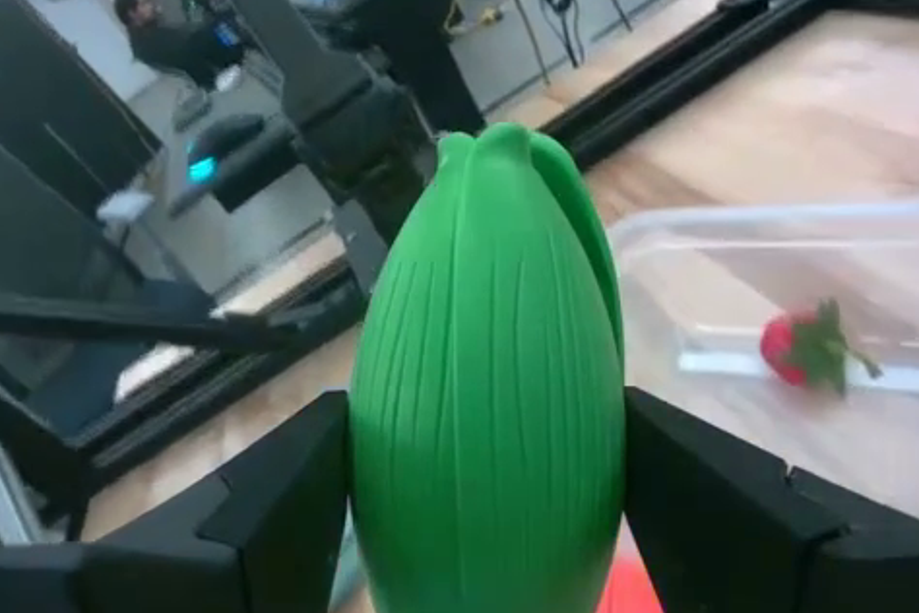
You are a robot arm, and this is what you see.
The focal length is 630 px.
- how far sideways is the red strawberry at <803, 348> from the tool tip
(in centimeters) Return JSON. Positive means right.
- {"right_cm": 15.0}
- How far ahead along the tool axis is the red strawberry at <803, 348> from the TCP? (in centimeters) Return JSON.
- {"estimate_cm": 14.6}
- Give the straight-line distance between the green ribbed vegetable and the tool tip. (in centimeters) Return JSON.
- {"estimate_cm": 2.8}
